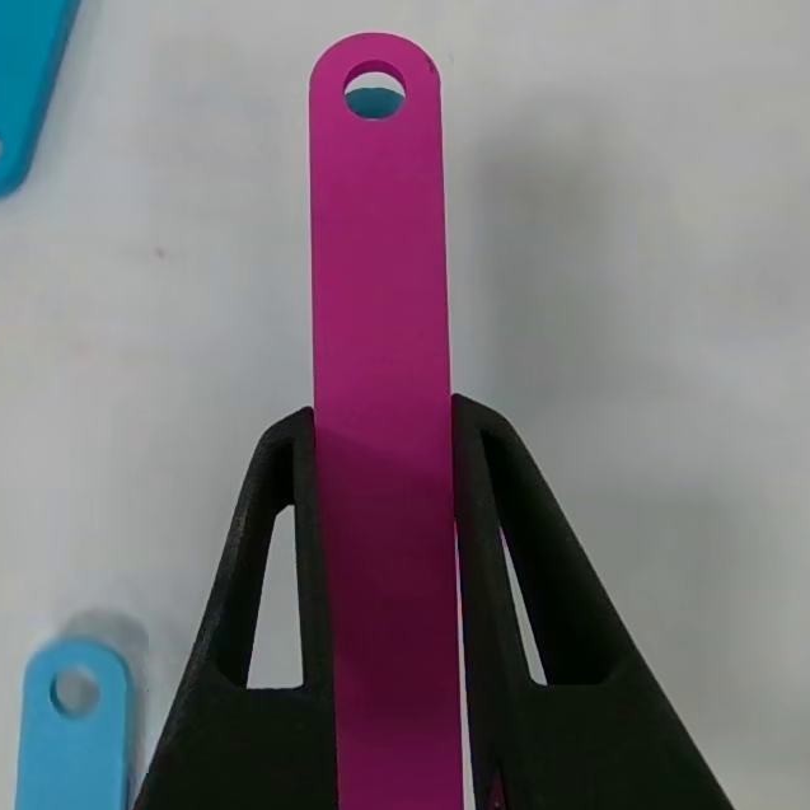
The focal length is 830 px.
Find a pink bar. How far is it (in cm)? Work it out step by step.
Location: (379, 317)
Opposite edges: (314, 435), (451, 430)
Span in the image = sqrt((451 - 314)^2 + (435 - 430)^2) = 137 px
Physical span: about 2.1 cm
Depth = focal length * physical span / span in the image = 830 * 2.1 / 137 = 12.7 cm
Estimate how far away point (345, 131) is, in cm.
12.9
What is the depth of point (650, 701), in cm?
8.2
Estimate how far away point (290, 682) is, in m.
0.16
